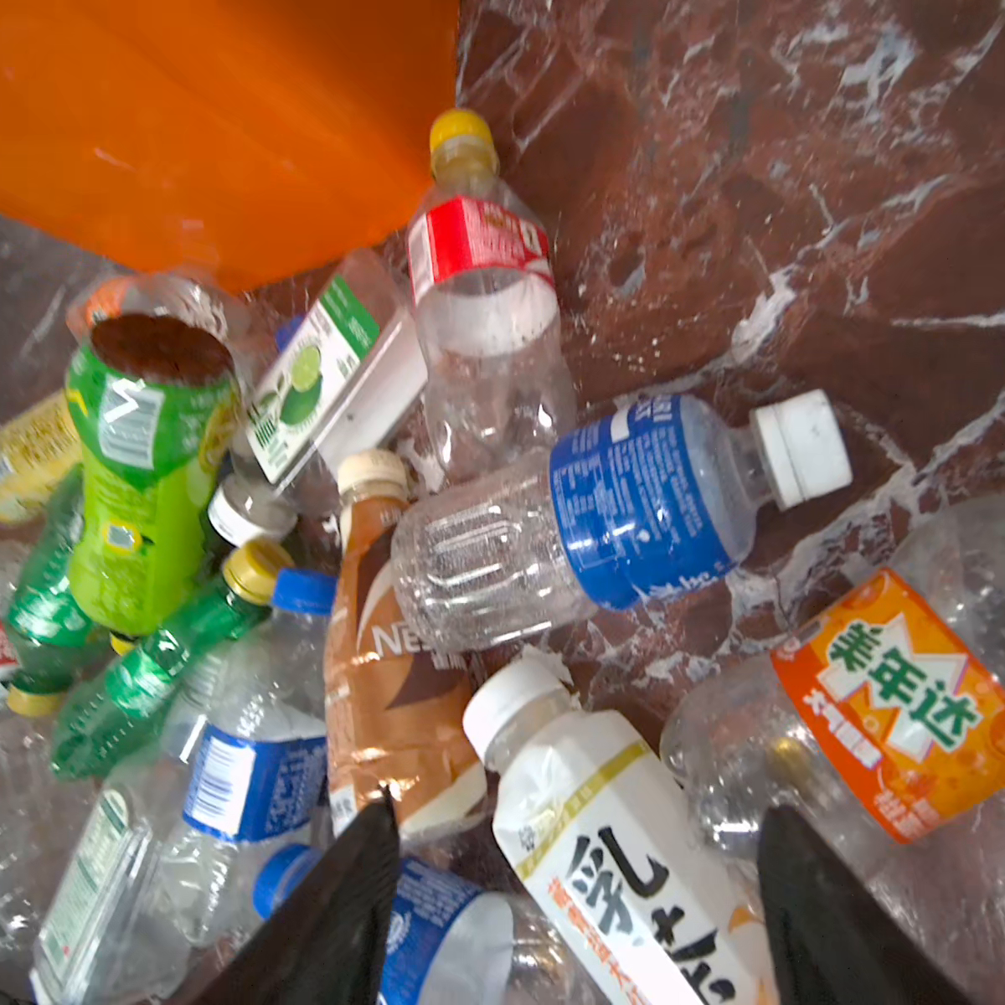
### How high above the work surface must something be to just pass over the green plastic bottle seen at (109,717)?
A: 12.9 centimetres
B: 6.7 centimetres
B: 6.7 centimetres

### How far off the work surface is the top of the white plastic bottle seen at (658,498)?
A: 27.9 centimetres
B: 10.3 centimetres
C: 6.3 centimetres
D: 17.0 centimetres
C: 6.3 centimetres

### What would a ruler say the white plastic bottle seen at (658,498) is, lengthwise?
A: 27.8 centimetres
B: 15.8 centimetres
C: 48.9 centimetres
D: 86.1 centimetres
B: 15.8 centimetres

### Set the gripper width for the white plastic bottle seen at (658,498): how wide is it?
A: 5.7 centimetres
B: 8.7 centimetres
A: 5.7 centimetres

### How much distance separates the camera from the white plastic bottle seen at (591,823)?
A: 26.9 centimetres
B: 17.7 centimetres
B: 17.7 centimetres

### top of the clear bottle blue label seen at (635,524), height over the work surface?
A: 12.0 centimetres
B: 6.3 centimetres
B: 6.3 centimetres

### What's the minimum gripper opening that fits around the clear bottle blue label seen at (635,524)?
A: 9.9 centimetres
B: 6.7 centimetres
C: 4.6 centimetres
C: 4.6 centimetres

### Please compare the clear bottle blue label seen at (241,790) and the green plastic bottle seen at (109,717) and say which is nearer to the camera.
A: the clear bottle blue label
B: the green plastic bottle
A: the clear bottle blue label

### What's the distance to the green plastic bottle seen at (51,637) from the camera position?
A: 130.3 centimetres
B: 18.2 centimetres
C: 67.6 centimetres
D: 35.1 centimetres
D: 35.1 centimetres

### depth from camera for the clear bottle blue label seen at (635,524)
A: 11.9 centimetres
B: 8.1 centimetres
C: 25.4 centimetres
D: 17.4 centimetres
D: 17.4 centimetres

